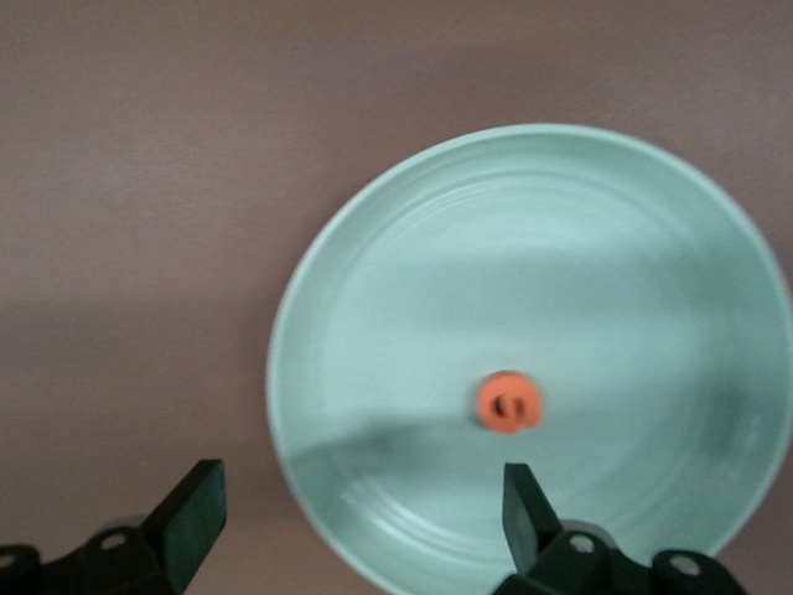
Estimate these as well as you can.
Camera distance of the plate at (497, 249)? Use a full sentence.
The camera depth at the plate at (497, 249) is 0.193 m.
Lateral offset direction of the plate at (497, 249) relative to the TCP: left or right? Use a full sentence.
The plate at (497, 249) is positioned to the gripper's right.
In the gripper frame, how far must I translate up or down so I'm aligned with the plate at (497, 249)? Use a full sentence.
Relative to where the jaws point in the wrist view, the plate at (497, 249) is 0.076 m up.
